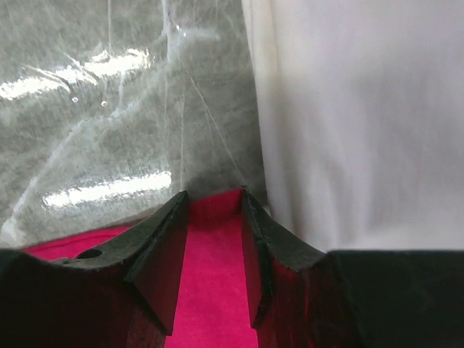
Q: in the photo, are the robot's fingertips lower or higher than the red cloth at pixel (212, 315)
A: Higher.
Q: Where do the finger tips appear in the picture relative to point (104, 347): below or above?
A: Above.
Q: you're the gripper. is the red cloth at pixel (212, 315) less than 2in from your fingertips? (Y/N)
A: N.
